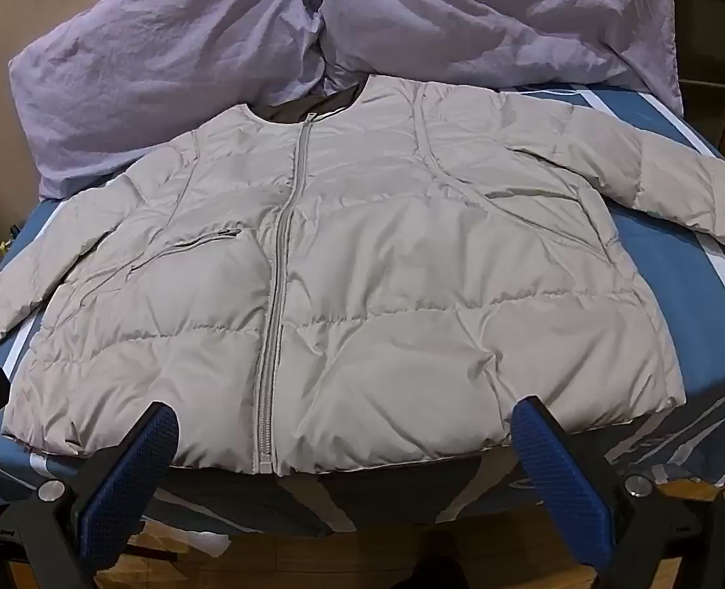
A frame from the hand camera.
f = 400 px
which is nearer, the surface at [520, 569] or the surface at [476, 436] the surface at [476, 436]
Between the surface at [135, 86] and the surface at [674, 326], what's the distance? 74.0 centimetres
What's the depth to the surface at [481, 242]? 27.9 centimetres
